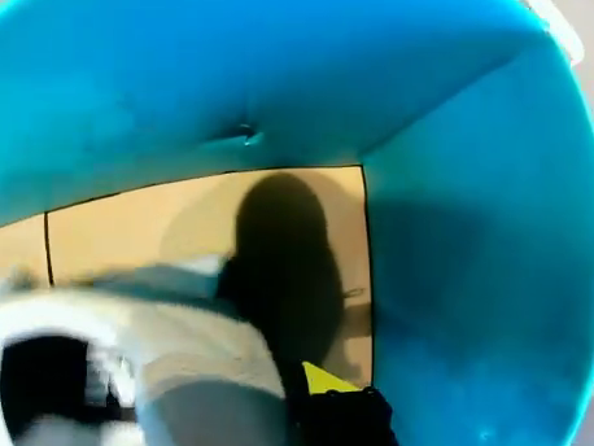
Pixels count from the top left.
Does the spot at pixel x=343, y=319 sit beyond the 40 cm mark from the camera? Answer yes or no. No.
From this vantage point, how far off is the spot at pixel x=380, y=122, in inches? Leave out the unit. 4.0
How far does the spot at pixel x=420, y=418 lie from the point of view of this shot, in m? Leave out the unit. 0.097
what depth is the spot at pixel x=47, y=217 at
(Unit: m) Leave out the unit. 0.127
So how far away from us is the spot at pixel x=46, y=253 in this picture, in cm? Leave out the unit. 12.5
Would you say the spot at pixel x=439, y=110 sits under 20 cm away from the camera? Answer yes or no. Yes.
